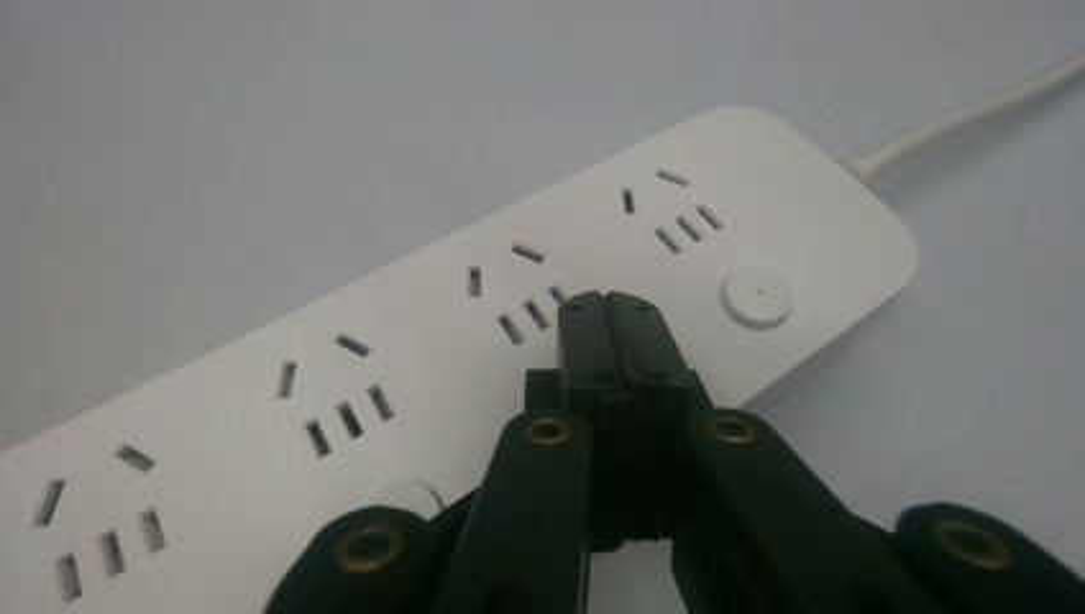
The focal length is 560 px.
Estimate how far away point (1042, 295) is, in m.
0.158
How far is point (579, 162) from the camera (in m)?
0.181
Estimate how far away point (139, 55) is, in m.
0.205
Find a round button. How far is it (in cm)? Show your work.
Pixel: (756, 287)
Opposite edges: (725, 282), (787, 313)
Apparent span = √((787 - 725)² + (313 - 282)²) = 69 px
Physical span ≈ 1.4 cm
Depth = focal length × physical span / apparent span = 560 × 1.4 / 69 = 11.4 cm
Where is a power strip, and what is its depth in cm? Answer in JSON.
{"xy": [170, 495], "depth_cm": 9.7}
